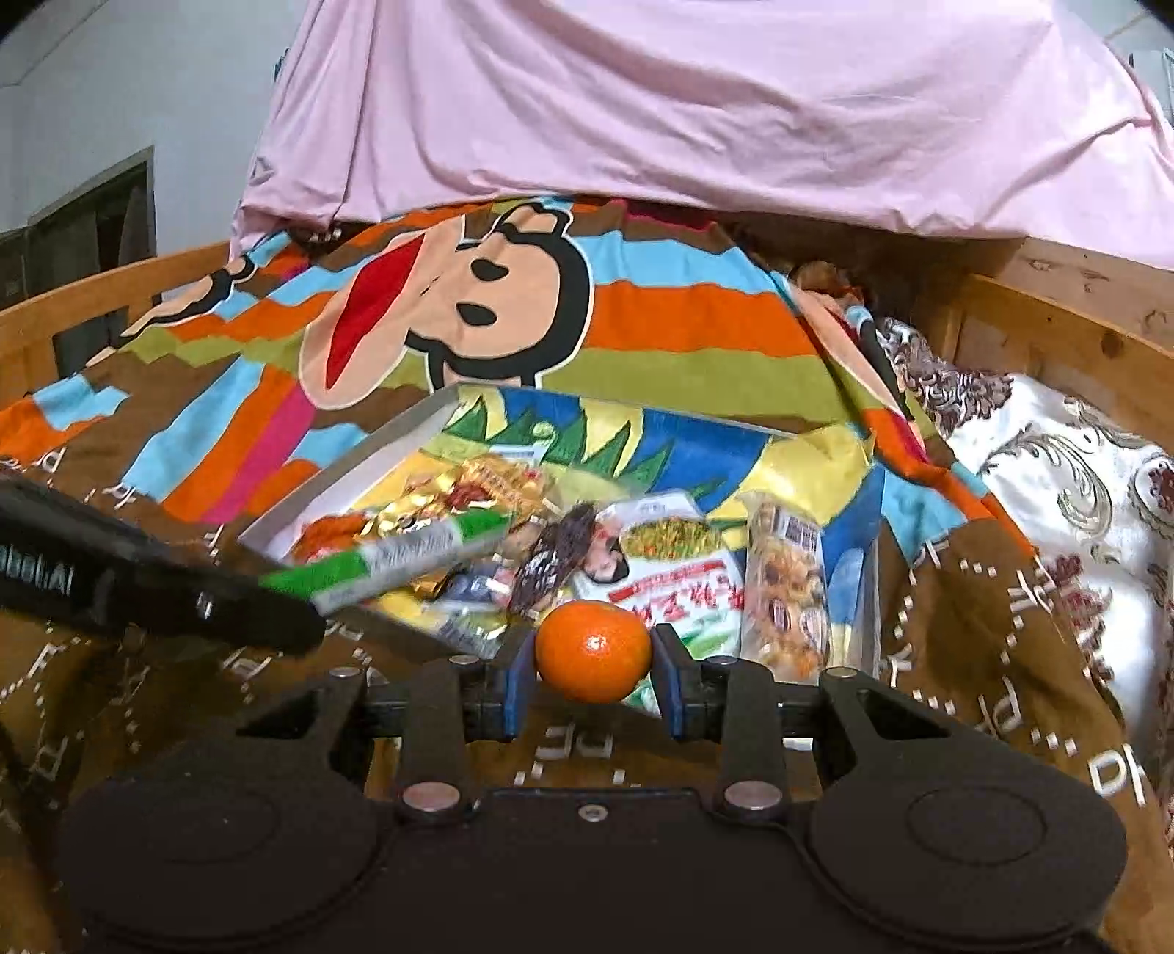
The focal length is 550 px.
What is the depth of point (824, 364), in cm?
47.7
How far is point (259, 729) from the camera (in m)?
0.067
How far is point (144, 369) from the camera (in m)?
0.403
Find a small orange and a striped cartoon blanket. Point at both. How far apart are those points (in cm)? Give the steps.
Small orange: pixel (593, 650), depth ≈ 13.2 cm
Striped cartoon blanket: pixel (258, 376), depth ≈ 44.5 cm
Gap in the image plane ≈ 35.9 cm
Depth gap = 44.5 - 13.2 = 31.3 cm
Total distance = sqrt(gap in the image plane^2 + depth gap^2) = sqrt(35.9^2 + 31.3^2) = 47.6 cm
